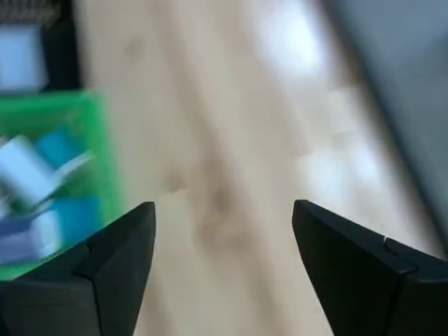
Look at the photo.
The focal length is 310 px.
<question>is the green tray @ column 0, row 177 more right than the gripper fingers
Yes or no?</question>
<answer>No</answer>
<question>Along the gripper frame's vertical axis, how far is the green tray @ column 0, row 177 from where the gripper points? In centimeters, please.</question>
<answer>2.4 centimeters down</answer>
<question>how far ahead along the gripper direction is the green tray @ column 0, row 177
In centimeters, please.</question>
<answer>9.4 centimeters</answer>
